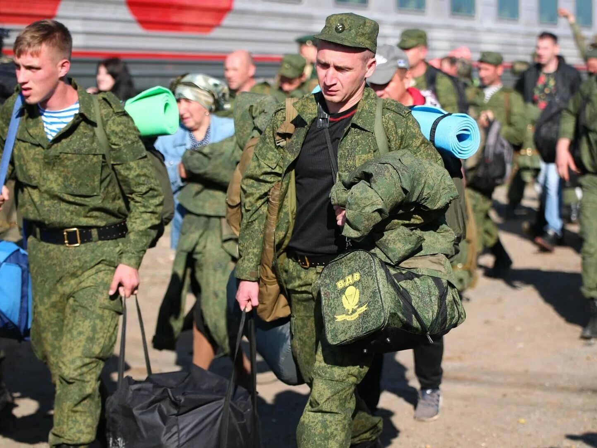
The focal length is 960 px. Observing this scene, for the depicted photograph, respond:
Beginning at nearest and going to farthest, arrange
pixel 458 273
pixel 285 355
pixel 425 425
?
pixel 285 355 → pixel 425 425 → pixel 458 273

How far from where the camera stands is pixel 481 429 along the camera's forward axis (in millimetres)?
5465

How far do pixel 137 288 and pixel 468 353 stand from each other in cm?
351

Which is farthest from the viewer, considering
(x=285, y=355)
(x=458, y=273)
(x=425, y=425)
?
(x=458, y=273)

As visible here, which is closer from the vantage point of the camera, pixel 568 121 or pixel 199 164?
pixel 199 164

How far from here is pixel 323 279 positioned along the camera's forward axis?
3.62 m

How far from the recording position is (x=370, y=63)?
3.85 m

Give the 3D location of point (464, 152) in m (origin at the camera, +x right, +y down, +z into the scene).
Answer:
(0.67, -0.29, 3.92)

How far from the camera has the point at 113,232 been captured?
14.7 ft

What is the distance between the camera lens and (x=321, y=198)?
12.6 ft

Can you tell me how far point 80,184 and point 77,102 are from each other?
16.1 inches

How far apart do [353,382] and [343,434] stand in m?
0.20

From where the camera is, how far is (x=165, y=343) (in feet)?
19.6

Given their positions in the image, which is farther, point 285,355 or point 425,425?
point 425,425

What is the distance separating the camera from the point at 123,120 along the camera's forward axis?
4.43 m

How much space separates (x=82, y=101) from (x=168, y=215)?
0.70 meters

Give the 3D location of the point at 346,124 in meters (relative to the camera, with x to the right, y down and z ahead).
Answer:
(0.19, -0.40, 3.82)

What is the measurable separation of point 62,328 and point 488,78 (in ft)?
26.7

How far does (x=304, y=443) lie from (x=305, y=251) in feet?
2.50

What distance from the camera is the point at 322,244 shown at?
386cm

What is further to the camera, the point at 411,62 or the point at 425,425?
the point at 411,62

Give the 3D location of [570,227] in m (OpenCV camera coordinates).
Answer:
(3.36, 0.05, 11.90)

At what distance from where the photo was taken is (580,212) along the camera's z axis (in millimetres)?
7545
